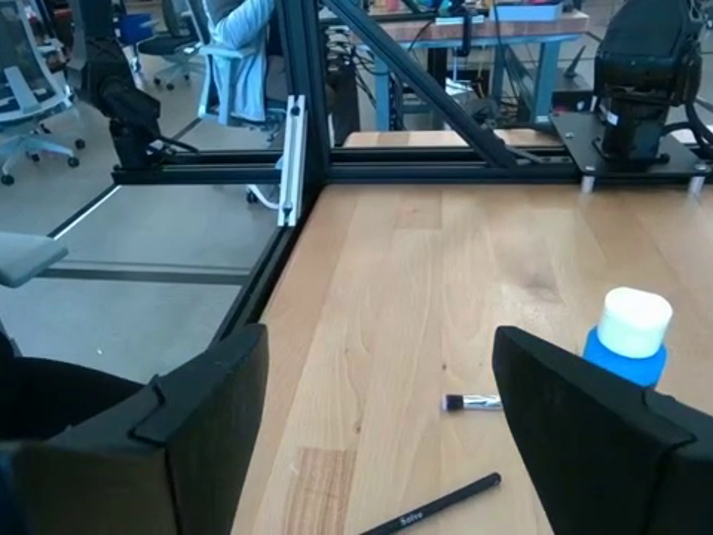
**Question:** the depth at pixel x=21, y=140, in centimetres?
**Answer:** About 312.3 cm from the camera.

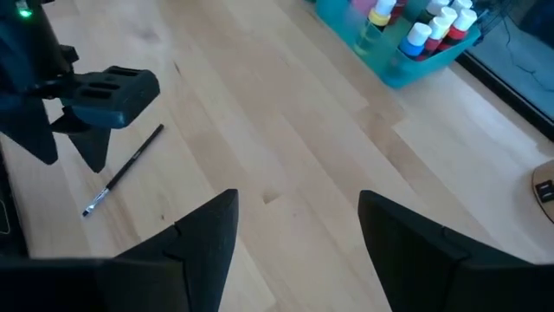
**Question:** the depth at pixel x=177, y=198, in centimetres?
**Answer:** About 33.3 cm from the camera.

